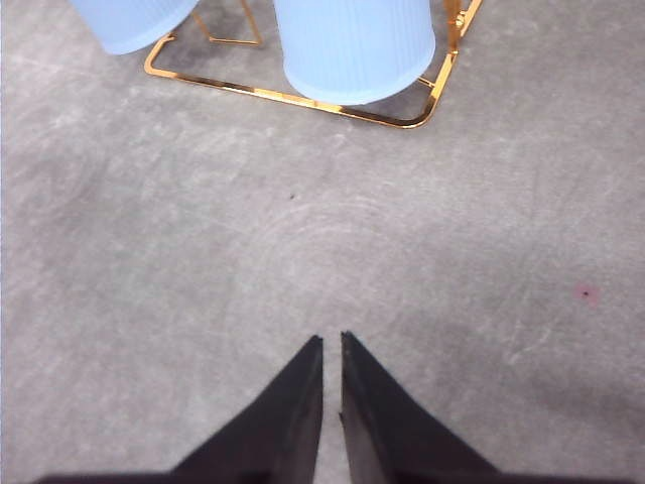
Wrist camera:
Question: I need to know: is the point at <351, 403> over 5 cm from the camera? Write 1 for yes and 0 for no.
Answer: 1

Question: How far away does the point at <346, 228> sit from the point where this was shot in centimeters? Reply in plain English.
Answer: The camera is separated from the point at <346, 228> by 25.0 cm.

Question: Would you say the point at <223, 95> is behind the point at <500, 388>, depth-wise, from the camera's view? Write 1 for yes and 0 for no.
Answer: 1

